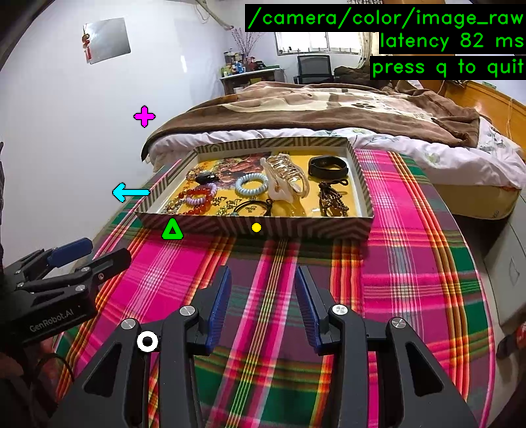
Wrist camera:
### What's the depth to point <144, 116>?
127.4 cm

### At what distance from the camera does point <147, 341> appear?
6.1 cm

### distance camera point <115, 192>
116.7 cm

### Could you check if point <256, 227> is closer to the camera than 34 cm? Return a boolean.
True

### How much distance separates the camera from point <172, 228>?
26.8 cm

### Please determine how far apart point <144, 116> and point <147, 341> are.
175.0 cm

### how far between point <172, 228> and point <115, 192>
130.6 cm

